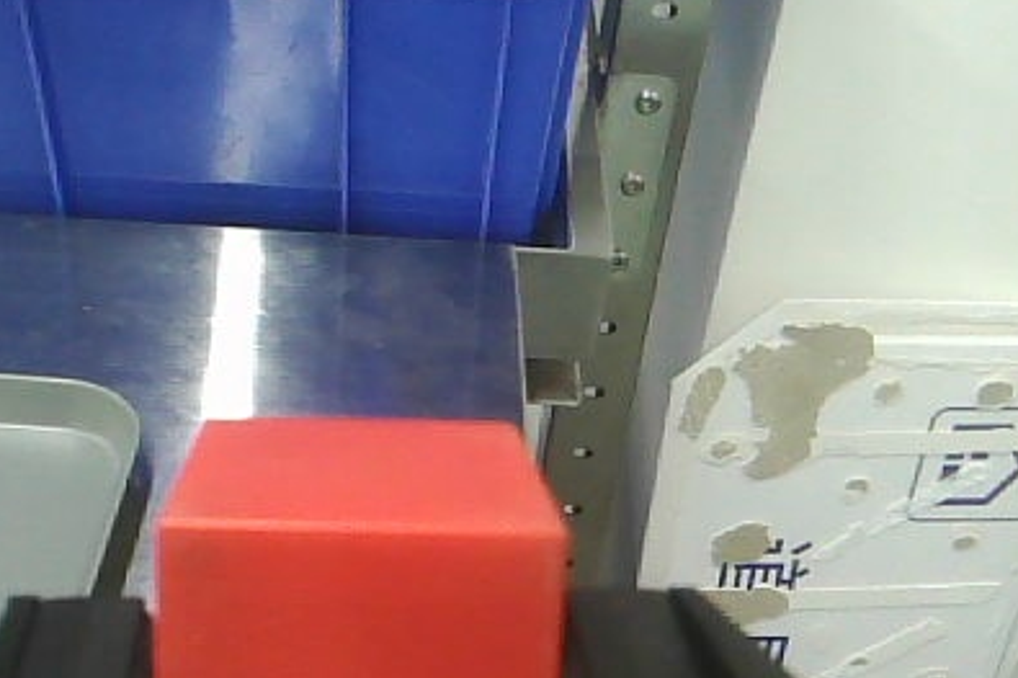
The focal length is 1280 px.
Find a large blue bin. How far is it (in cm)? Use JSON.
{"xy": [318, 27], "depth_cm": 51.8}
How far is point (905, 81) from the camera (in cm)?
74.3
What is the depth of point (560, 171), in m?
0.620
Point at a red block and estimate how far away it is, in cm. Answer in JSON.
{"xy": [359, 571], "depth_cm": 10.0}
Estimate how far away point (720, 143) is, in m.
0.804
